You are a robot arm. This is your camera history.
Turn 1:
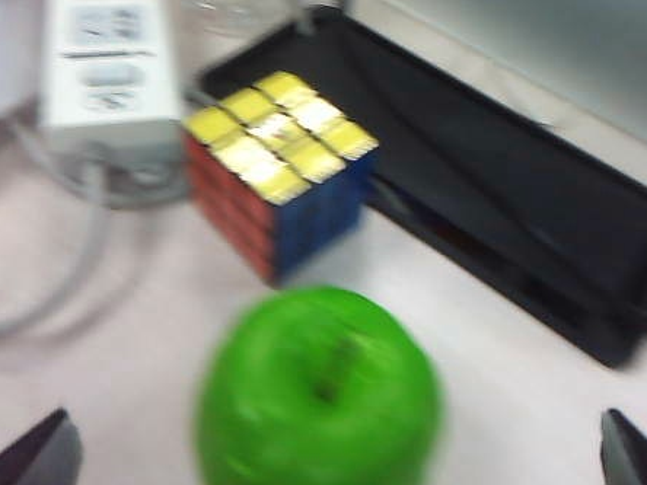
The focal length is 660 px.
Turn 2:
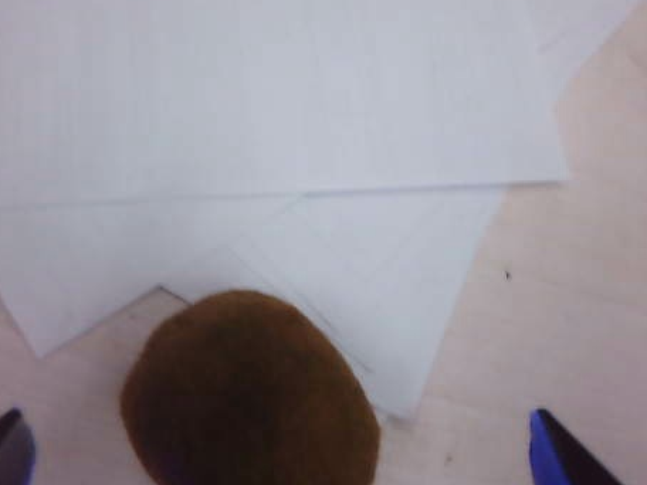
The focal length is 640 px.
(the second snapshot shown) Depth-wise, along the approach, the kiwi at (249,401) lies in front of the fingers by 4.0 cm.
